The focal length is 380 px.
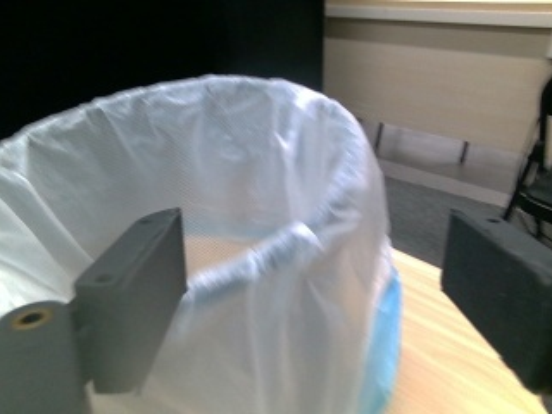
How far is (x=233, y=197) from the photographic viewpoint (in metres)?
0.34

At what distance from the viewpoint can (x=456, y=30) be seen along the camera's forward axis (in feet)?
4.35

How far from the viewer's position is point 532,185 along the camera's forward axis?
0.98 m

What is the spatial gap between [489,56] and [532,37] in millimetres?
138

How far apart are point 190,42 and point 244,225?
711mm

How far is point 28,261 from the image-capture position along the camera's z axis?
236mm

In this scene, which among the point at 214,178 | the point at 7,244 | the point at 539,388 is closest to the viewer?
the point at 539,388

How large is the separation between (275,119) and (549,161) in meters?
1.20

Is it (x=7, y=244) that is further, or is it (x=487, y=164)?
(x=487, y=164)

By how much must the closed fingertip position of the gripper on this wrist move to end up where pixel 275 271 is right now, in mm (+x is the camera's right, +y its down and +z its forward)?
(-10, 14, 8)

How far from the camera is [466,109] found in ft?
4.76

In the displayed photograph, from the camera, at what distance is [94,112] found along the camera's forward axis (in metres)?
0.29

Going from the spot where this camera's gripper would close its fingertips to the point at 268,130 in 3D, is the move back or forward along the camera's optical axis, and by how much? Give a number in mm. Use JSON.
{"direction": "forward", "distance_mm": 179}

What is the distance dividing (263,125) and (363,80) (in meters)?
1.54

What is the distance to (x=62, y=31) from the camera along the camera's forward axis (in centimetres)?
68.7

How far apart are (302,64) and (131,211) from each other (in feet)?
3.62

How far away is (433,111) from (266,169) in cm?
144.7

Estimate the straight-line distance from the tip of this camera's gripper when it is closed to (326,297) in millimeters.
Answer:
51

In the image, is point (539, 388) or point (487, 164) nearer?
point (539, 388)

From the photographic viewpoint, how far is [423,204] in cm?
162.1

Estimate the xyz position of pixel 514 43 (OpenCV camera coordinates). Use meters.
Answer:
(0.795, -0.543, 1.227)

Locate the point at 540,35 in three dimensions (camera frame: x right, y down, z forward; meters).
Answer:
(0.840, -0.545, 1.169)

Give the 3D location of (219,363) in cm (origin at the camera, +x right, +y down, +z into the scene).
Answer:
(-1.8, 5.1, 12.3)

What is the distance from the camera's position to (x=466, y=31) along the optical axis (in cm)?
130.6

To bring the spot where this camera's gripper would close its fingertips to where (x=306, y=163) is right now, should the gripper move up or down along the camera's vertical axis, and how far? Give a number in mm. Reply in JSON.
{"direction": "up", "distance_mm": 38}

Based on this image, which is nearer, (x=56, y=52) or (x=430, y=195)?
(x=56, y=52)

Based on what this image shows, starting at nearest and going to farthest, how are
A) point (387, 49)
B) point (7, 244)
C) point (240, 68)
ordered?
point (7, 244) → point (240, 68) → point (387, 49)
